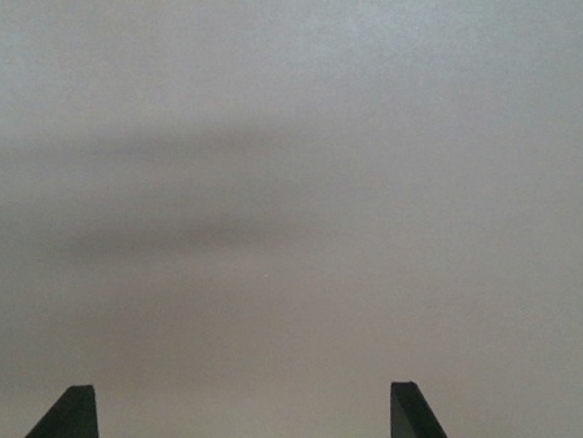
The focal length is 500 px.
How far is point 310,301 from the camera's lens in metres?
0.625

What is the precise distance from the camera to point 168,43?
543mm

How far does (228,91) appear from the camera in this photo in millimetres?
559

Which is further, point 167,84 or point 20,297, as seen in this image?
point 20,297

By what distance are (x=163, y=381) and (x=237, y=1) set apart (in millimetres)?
480

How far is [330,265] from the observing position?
613mm

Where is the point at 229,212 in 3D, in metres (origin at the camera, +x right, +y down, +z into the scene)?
(-0.074, -0.008, 0.596)

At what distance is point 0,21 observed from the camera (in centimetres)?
53.4

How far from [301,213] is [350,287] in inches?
4.39

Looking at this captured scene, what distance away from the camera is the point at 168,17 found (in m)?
0.535

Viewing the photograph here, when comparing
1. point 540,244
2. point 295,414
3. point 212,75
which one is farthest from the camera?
point 295,414

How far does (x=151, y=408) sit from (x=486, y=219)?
0.496 meters

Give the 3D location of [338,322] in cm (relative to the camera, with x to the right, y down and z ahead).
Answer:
(5.8, 12.9, 63.2)

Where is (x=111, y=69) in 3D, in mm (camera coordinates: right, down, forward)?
(-202, -168, 550)

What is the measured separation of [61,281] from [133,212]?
134 mm

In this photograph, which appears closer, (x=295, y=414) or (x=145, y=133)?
(x=145, y=133)

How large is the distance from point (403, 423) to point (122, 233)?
0.526 meters

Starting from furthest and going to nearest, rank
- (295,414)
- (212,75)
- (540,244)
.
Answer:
(295,414) → (540,244) → (212,75)

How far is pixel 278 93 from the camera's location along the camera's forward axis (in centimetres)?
56.1

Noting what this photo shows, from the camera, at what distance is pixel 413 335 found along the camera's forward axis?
63.7 cm

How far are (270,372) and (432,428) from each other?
0.557 meters

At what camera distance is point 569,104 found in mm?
556
